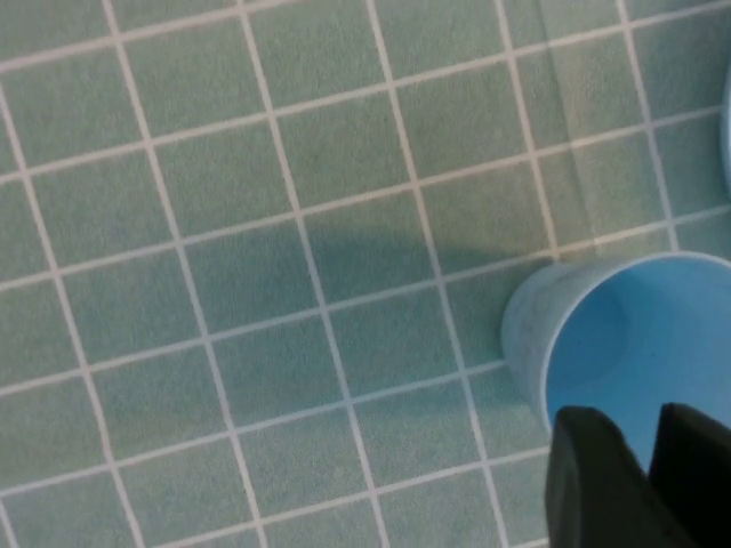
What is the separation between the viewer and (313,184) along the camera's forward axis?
287 millimetres

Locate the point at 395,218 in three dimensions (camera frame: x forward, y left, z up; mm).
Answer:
(289, -11, 26)

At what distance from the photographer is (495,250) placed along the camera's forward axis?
29.1 cm

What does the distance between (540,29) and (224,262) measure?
16.2 cm

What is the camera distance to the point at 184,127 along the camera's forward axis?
0.28 metres

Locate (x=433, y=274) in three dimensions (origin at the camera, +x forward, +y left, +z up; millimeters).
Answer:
(291, -27, 3)

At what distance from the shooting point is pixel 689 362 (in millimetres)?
271

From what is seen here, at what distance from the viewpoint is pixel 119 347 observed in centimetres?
28.8

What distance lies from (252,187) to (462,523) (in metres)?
0.17

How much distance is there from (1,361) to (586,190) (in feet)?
0.82

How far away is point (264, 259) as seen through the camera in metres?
0.29

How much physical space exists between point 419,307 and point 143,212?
0.395ft

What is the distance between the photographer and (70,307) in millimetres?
286

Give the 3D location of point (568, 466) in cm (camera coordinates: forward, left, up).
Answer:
(10.1, -2.9, -2.7)

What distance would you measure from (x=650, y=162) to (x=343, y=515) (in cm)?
19.7

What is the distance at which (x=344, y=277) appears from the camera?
29.0 cm

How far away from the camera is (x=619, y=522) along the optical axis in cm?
8.0

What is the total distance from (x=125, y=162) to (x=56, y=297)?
62mm
